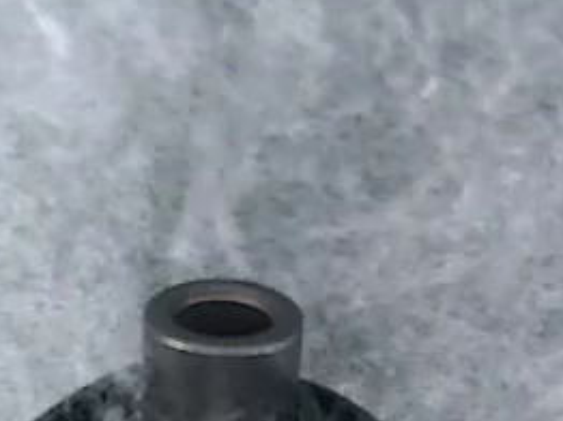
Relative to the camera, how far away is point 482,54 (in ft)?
0.39

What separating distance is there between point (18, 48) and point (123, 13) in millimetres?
14

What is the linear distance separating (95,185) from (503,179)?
0.05m

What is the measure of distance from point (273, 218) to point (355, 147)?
0.01 meters

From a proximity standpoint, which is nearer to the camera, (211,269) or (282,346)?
(282,346)

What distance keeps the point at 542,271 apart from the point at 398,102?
29 mm

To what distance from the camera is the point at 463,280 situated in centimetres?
12.5

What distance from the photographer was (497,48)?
11.8cm

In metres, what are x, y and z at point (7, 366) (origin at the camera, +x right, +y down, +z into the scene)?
(-0.037, 0.021, 0.130)

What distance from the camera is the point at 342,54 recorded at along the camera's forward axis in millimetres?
119

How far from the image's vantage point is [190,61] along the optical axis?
11.9cm

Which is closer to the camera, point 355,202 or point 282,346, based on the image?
point 282,346

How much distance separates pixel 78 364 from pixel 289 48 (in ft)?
0.17

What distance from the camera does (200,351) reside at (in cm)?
10.0

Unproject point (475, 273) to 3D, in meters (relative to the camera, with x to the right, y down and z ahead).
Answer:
(0.025, 0.008, 0.125)

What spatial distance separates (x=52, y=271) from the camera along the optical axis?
127mm

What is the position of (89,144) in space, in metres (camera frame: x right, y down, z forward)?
(-0.024, -0.008, 0.123)

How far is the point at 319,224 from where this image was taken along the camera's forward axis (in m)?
0.12

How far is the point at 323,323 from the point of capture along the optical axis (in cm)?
12.6

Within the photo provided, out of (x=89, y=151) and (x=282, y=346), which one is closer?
(x=282, y=346)
